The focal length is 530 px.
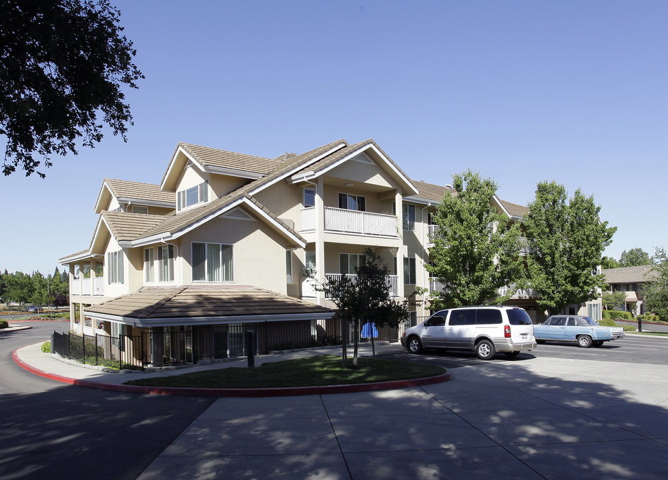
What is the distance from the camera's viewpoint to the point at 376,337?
2750 centimetres

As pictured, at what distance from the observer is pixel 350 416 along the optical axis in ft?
34.4

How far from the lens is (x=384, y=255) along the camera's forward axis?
30.2 metres

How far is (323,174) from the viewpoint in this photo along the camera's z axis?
84.7 feet

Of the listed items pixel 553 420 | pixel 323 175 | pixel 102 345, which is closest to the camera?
pixel 553 420

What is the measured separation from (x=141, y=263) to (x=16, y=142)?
15.3m

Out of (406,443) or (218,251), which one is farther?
(218,251)

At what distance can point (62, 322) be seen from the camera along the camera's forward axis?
65.4 metres

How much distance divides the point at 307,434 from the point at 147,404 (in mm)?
4997

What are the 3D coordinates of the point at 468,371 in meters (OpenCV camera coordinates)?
(4.22, 4.11, 16.67)

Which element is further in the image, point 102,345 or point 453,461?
point 102,345

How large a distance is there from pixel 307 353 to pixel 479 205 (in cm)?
1348

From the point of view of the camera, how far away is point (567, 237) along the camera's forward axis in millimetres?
34250

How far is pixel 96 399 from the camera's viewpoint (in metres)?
13.1

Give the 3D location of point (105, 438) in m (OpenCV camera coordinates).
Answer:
(-3.89, 3.38, 9.05)

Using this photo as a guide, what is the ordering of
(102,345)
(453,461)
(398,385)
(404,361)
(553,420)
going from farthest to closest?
(102,345)
(404,361)
(398,385)
(553,420)
(453,461)

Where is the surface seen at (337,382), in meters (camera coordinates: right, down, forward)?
(0.09, 3.67, 13.70)

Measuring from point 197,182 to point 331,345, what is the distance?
10.7 metres

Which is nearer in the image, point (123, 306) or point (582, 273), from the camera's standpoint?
point (123, 306)

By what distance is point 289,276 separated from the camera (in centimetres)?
2648

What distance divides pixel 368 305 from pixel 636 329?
42128mm

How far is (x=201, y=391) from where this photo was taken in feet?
43.8

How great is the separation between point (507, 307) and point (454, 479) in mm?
13429
